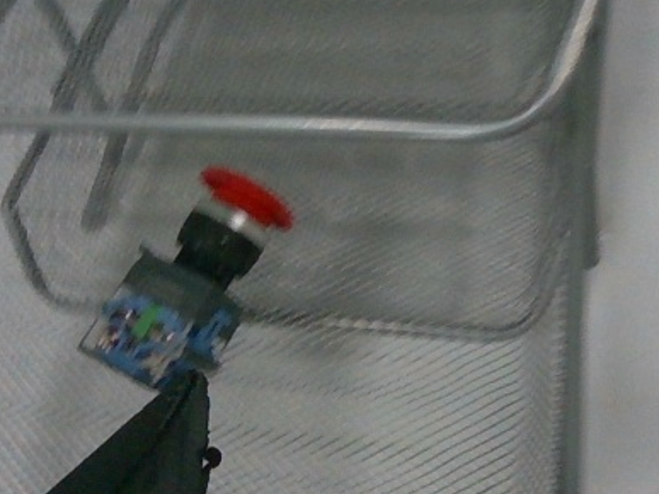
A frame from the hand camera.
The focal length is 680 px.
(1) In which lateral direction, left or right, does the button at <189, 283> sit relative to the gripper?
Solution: left
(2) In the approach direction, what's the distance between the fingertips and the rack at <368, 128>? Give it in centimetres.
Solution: about 11.4 cm
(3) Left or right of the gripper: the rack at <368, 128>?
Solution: left
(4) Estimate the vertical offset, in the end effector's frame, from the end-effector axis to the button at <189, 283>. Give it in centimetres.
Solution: down by 6.4 cm
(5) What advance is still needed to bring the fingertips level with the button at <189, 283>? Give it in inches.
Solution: about 4.4 in
